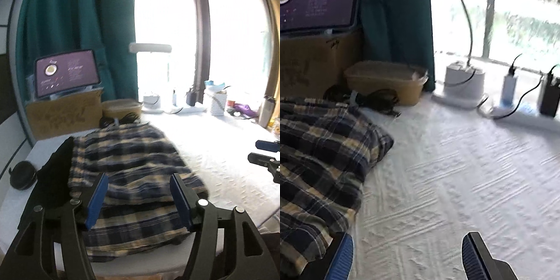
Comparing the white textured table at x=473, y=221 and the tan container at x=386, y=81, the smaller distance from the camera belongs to the white textured table.
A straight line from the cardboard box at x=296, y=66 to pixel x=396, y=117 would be 23.7 centimetres long.
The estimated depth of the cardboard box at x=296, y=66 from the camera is 47.2 centimetres.
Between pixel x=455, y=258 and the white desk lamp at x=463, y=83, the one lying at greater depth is the white desk lamp at x=463, y=83.
